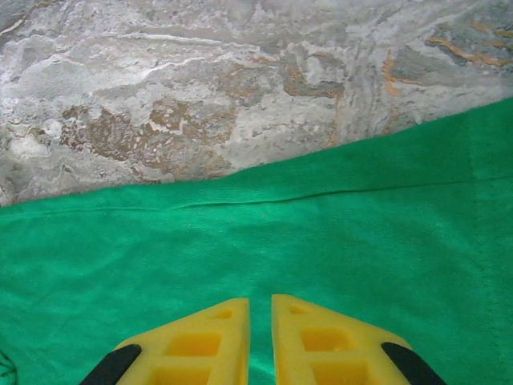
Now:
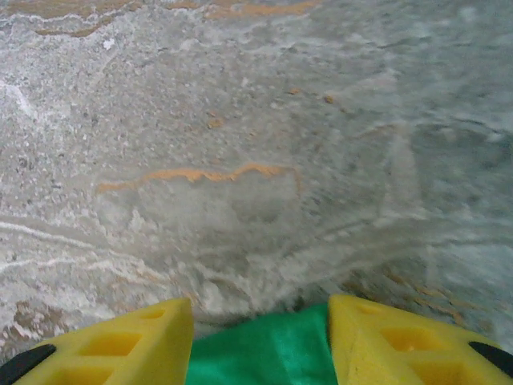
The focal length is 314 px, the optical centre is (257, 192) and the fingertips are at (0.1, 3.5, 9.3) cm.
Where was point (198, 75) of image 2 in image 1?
out of view
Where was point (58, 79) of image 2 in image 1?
out of view
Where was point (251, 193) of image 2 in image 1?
out of view
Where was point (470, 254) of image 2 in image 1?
out of view
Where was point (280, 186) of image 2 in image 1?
out of view
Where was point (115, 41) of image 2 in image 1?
out of view
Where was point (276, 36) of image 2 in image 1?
out of view
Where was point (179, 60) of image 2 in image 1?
out of view
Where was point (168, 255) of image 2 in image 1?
[281, 38]
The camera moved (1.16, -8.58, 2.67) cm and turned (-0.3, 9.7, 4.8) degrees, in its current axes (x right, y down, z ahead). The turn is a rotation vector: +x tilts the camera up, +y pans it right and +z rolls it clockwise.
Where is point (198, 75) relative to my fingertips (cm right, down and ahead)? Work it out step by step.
In image 1: out of view, so can't triangulate
Estimated depth ≈ 9.0 cm
Right of the camera = (x - centre x) · depth / focal length = (198 - 257) · 9.0 / 314 = -1.7 cm
Down from the camera = (y - centre y) · depth / focal length = (75 - 192) · 9.0 / 314 = -3.4 cm
Offset = (right, down, depth) - fingertips = (-1.7, -3.4, 9.0) - (0.1, 3.5, 9.3) = (-1.8, -6.9, -0.3) cm
Between the fingers? no
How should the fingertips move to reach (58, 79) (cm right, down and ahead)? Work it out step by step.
In image 1: out of view, so can't triangulate
Estimated depth ≈ 10.1 cm
Right of the camera = (x - centre x) · depth / focal length = (58 - 257) · 10.1 / 314 = -6.4 cm
Down from the camera = (y - centre y) · depth / focal length = (79 - 192) · 10.1 / 314 = -3.6 cm
Offset = (right, down, depth) - fingertips = (-6.4, -3.6, 10.1) - (0.1, 3.5, 9.3) = (-6.5, -7.1, 0.8) cm
Between the fingers? no
